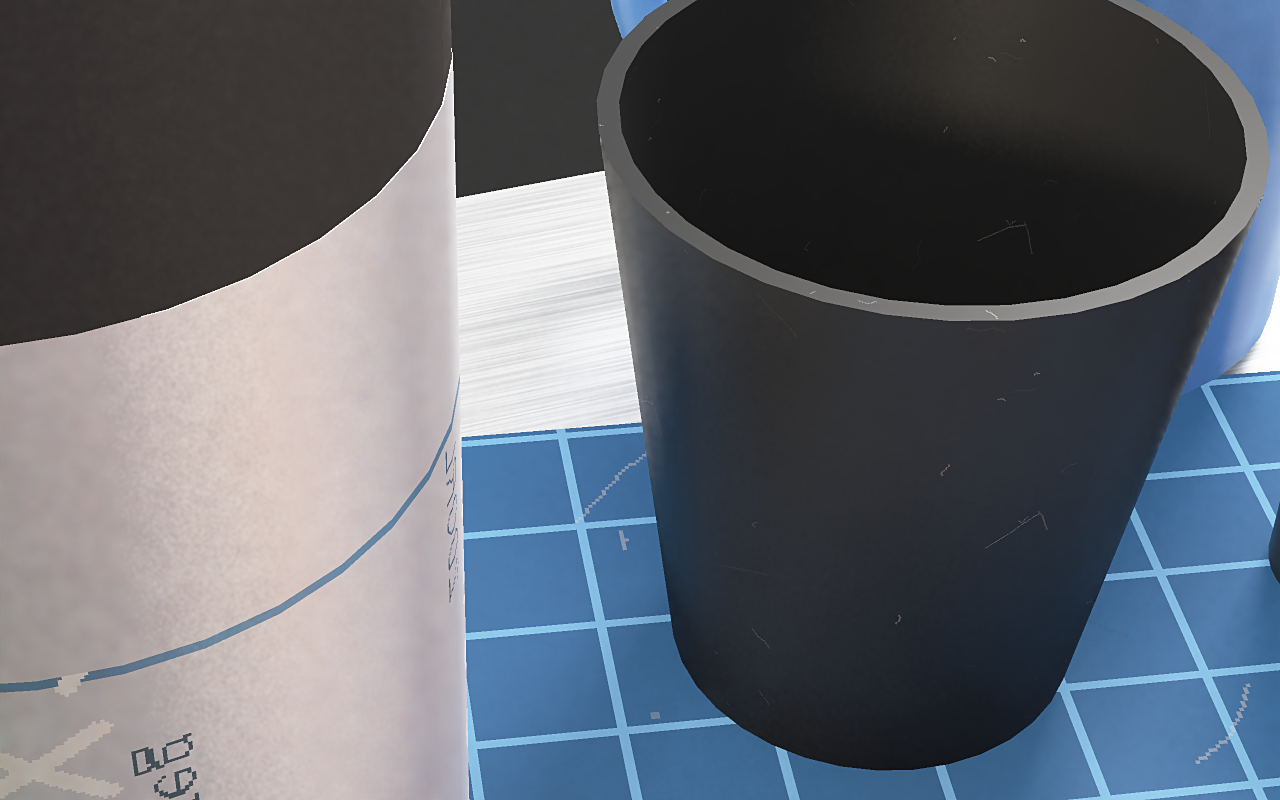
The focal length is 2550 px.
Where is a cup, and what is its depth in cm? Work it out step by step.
Position in the image: (904, 441)
Opposite edges: (636, 385), (1184, 385)
Apparent span = 1184 − 636 = 548 px
Physical span ≈ 7.4 cm
Depth = focal length × physical span / apparent span = 2550 × 7.4 / 548 = 34.4 cm
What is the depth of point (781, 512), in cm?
34.2
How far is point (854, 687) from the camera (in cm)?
36.4
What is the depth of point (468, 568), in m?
0.409
